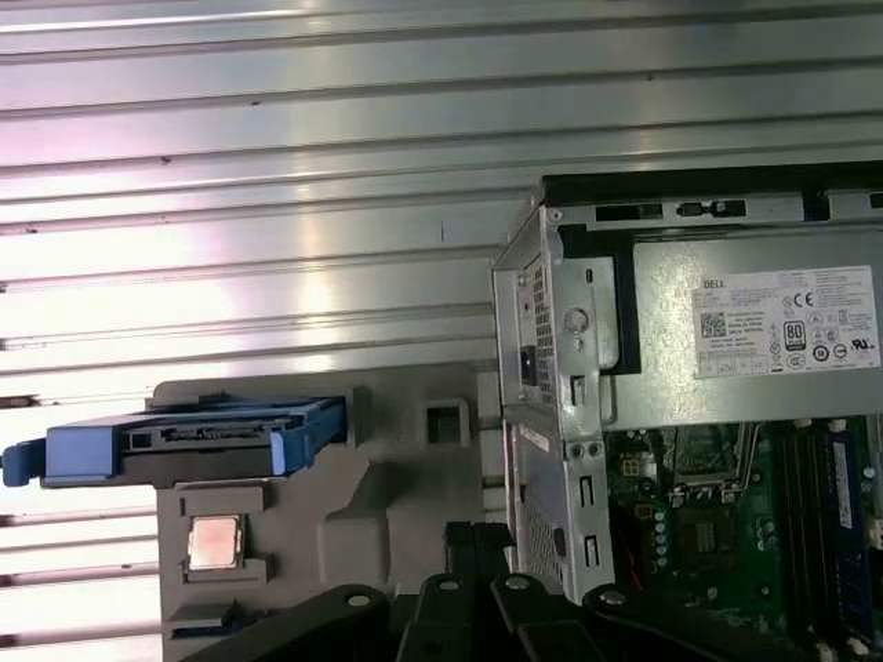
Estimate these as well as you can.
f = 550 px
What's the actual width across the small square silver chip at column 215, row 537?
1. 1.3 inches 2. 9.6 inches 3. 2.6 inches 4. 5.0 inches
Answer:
1.
